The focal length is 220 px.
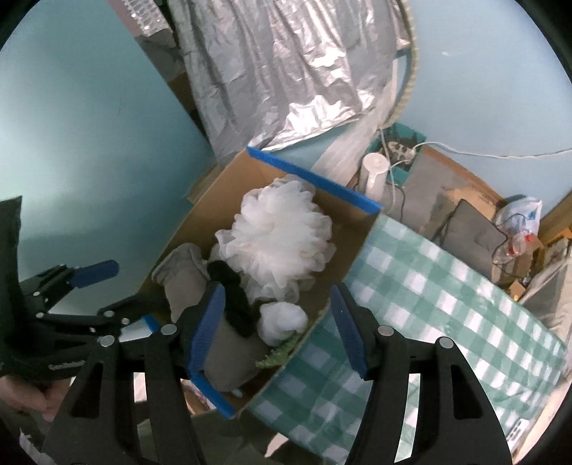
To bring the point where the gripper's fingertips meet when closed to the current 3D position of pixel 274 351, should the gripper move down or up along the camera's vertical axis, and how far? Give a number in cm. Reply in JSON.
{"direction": "down", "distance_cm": 10.3}

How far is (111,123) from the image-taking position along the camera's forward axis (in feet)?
0.745

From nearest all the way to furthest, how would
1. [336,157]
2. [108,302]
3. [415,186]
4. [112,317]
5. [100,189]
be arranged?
[112,317] → [100,189] → [108,302] → [336,157] → [415,186]

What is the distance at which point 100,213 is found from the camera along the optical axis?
0.952 ft

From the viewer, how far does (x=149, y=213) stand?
37.6 cm

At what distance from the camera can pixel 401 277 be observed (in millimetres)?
292

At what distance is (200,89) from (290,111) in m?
0.230

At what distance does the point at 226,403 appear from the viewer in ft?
0.658

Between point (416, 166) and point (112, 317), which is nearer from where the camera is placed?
point (112, 317)

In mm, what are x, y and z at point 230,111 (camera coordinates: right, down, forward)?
(-83, -215, 348)

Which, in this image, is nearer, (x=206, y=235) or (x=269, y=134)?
(x=206, y=235)

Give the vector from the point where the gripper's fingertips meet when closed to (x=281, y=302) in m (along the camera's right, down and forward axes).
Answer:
(0.005, 0.049, 0.128)

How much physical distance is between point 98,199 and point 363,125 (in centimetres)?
101.3

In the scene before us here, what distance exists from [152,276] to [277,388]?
9.90 inches

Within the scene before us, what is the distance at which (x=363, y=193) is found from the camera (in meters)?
0.991

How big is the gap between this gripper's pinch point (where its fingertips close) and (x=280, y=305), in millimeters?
123

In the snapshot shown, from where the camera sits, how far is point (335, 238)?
1.101 ft

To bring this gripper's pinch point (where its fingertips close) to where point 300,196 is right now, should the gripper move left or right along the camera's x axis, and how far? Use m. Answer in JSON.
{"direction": "right", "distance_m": 0.027}

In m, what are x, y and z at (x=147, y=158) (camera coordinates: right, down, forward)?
(-0.219, -0.123, 0.312)

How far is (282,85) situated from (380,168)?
663 millimetres

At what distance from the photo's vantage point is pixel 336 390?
25.3 centimetres

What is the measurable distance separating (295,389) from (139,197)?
0.414 meters

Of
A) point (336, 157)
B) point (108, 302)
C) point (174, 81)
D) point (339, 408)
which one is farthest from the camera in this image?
point (336, 157)

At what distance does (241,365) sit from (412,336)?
0.245 m

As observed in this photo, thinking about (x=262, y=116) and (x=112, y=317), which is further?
(x=262, y=116)

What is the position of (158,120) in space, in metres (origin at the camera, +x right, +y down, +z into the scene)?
(-0.191, -0.180, 0.286)

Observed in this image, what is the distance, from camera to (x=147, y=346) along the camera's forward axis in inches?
2.53
